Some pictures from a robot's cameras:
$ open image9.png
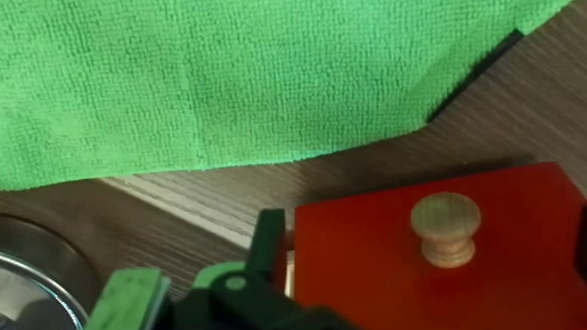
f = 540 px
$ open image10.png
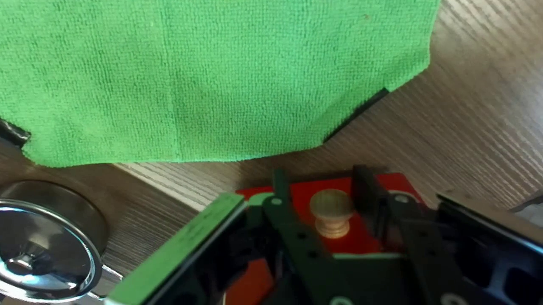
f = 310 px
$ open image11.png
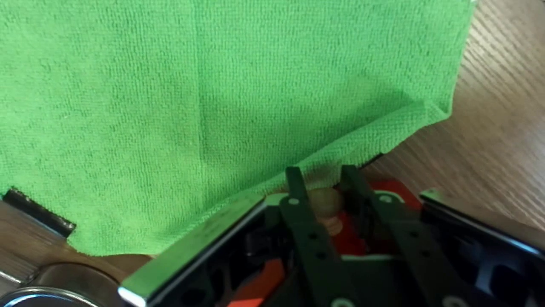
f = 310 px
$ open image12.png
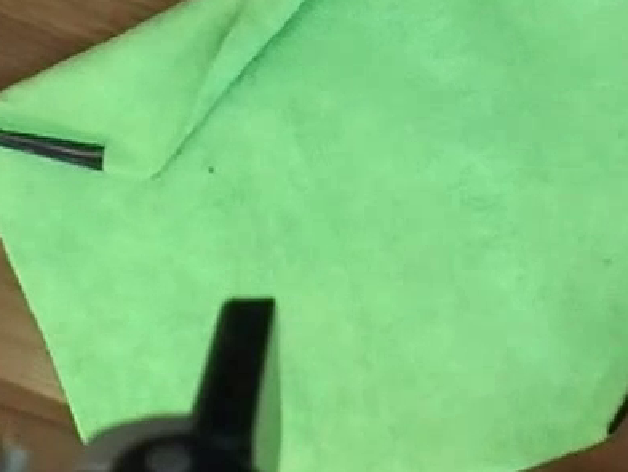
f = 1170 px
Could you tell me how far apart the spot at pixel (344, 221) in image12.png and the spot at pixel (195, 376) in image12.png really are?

0.11 m

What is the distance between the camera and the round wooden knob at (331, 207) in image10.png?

0.17 m

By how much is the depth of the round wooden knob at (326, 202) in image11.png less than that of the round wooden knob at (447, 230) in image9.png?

0.04 m

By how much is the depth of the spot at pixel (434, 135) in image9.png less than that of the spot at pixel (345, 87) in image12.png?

0.25 m

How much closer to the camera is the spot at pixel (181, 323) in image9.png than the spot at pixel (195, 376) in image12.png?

0.44 m

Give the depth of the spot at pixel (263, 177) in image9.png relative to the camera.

0.24 m

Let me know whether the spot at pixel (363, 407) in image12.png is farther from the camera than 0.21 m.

yes

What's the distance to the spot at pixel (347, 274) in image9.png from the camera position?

0.18 m

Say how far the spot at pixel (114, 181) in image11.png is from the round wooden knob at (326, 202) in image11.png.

0.16 m

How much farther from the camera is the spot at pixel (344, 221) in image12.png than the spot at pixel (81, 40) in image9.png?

0.29 m

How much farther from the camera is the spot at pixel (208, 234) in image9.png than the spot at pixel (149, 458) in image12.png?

0.15 m

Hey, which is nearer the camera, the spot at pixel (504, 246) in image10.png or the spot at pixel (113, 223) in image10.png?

the spot at pixel (504, 246) in image10.png

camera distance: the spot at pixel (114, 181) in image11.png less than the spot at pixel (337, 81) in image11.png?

no

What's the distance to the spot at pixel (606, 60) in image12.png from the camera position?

0.44 m

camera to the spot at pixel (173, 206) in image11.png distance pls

0.22 m

